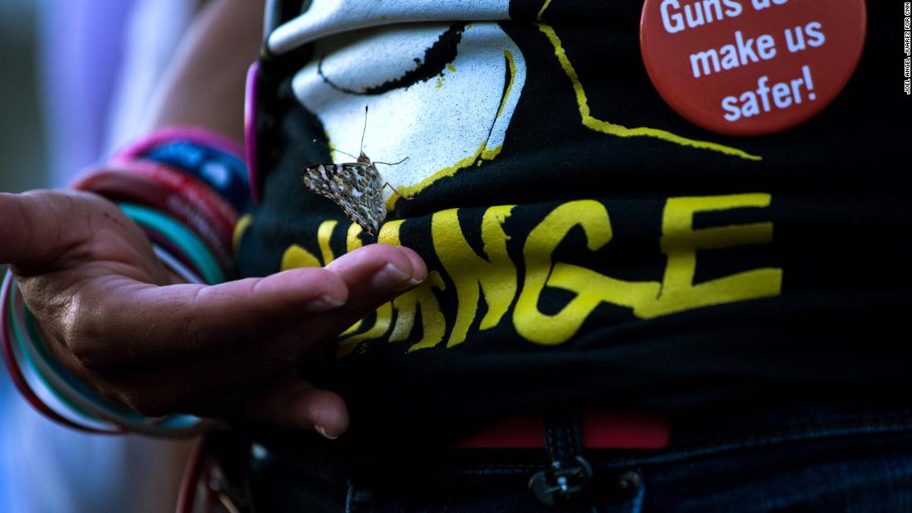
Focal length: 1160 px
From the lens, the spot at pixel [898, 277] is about 33.2 centimeters away.
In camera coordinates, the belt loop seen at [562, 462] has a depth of 34.7 centimeters.
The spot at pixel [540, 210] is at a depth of 34.8 centimeters.
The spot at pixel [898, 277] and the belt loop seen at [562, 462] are 11.1 centimeters apart.
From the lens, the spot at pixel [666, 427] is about 34.0 centimeters away.
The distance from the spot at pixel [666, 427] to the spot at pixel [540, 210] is 7.4 centimeters.
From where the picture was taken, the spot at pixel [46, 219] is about 37.9 centimeters away.
